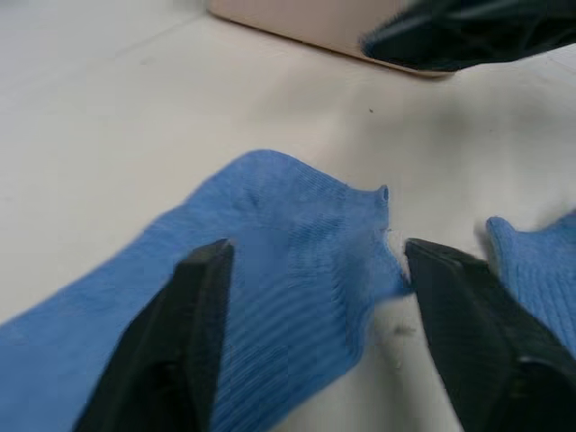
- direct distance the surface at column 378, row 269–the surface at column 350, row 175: 7.0 cm
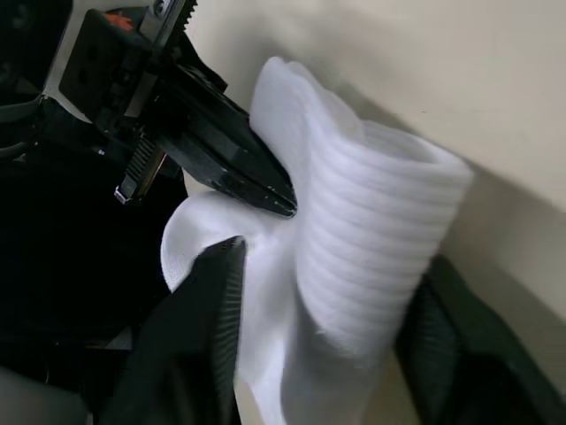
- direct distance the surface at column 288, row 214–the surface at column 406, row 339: 6.2 cm
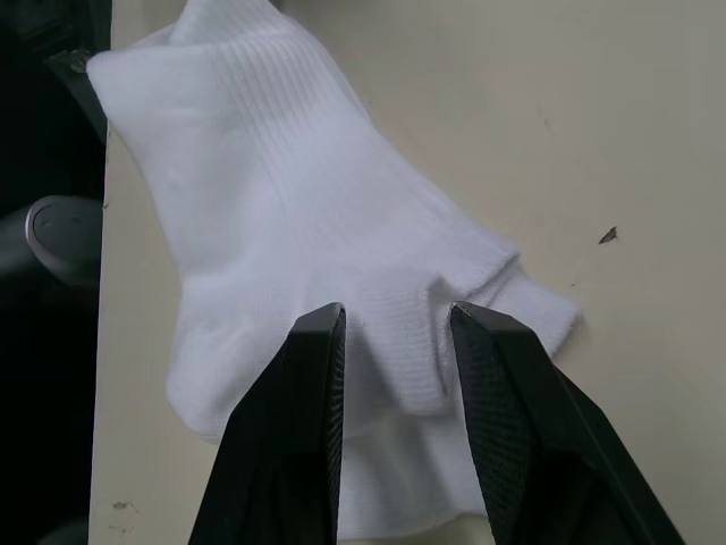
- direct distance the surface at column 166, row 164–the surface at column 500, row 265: 11.4 cm
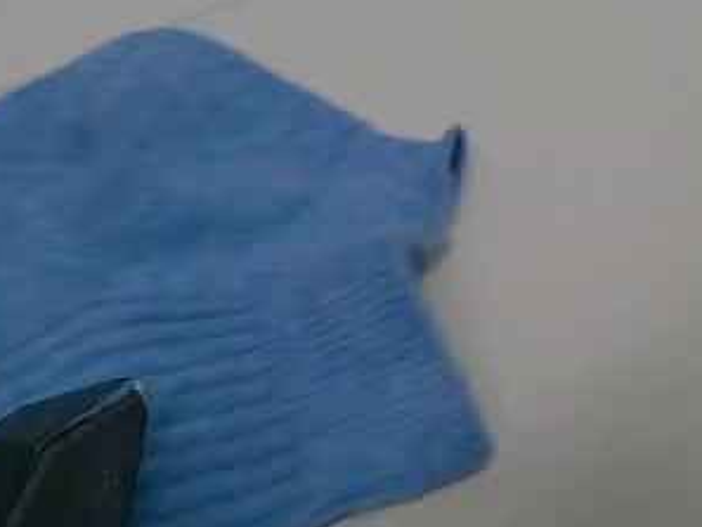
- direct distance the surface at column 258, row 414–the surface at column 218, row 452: 0.7 cm
